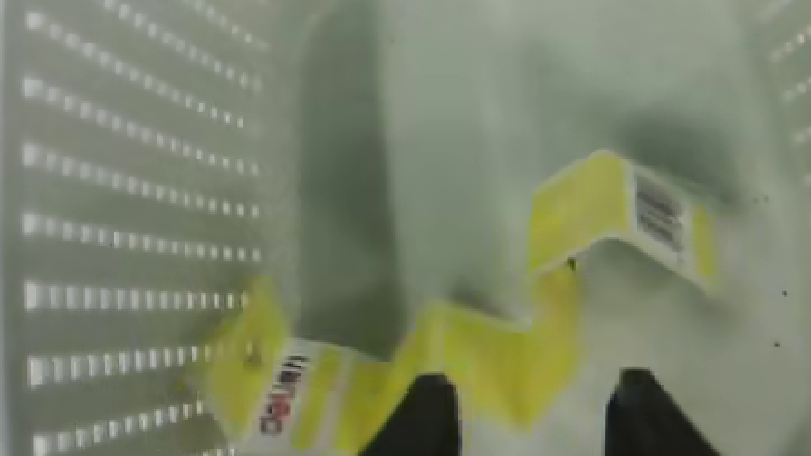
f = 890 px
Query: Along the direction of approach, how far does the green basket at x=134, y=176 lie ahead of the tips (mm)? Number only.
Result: 67
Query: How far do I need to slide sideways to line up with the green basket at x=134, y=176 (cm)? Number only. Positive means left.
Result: 7.6
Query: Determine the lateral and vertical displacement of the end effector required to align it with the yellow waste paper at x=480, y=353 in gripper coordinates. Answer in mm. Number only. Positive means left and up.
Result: [9, -39]
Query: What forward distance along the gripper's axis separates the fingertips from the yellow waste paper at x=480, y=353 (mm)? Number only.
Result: 71
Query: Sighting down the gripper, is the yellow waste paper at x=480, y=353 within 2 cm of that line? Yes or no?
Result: No
